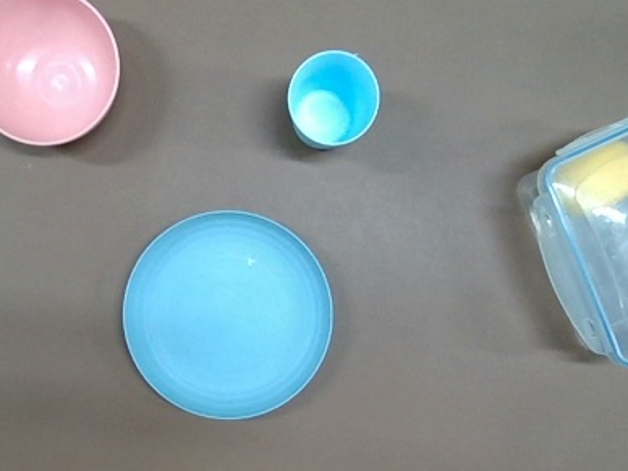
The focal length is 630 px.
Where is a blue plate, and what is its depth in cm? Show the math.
Position in the image: (227, 295)
Edge pixels: (123, 314), (332, 314)
Span in pixels = 332 − 123 = 209 px
Physical span ≈ 20.3 cm
Depth = focal length × physical span / span in pixels = 630 × 20.3 / 209 = 61.2 cm
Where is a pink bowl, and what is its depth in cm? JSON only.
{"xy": [39, 52], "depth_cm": 57.5}
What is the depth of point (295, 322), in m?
0.618
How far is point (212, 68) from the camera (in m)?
0.595
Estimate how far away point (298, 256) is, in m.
0.608
